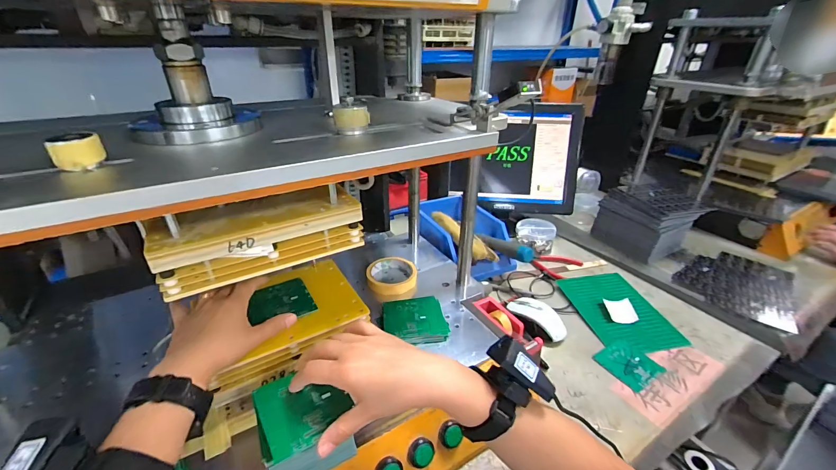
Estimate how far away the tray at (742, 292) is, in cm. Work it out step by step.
Edges: (672, 275), (796, 321)
Actual size ≈ 32.3 cm
Size in the image = sqrt((796 - 672)^2 + (321 - 275)^2) = 132 px
Focal length ≈ 350 px
Depth = focal length * actual size / size in the image = 350 * 32.3 / 132 = 85.6 cm
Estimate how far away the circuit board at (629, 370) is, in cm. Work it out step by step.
Edges: (605, 346), (651, 381)
Actual size ≈ 9.9 cm
Size in the image = sqrt((651 - 605)^2 + (381 - 346)^2) = 58 px
Depth = focal length * actual size / size in the image = 350 * 9.9 / 58 = 59.7 cm
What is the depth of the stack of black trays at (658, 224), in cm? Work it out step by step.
Edges: (603, 197), (682, 242)
Actual size ≈ 25.7 cm
Size in the image = sqrt((682 - 603)^2 + (242 - 197)^2) = 91 px
Depth = focal length * actual size / size in the image = 350 * 25.7 / 91 = 98.8 cm
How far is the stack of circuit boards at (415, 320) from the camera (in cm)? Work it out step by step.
Edges: (382, 324), (448, 324)
Actual size ≈ 10.5 cm
Size in the image = 448 - 382 = 66 px
Depth = focal length * actual size / size in the image = 350 * 10.5 / 66 = 55.7 cm
